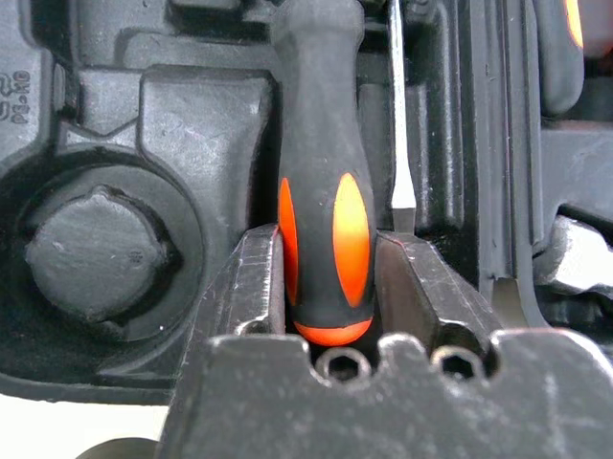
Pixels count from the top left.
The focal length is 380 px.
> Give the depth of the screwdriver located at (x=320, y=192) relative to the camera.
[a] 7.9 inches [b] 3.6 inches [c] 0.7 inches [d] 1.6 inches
b
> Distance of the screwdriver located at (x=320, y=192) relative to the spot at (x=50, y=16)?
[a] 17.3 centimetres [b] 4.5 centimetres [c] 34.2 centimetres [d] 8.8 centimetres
d
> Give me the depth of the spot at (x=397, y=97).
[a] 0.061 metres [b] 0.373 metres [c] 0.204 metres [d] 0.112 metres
d
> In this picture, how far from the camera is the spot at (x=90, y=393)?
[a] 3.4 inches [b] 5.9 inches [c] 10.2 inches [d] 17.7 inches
a
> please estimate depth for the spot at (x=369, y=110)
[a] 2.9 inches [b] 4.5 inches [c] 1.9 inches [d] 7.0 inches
b
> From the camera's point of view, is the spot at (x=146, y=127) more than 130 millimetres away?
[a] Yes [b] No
b
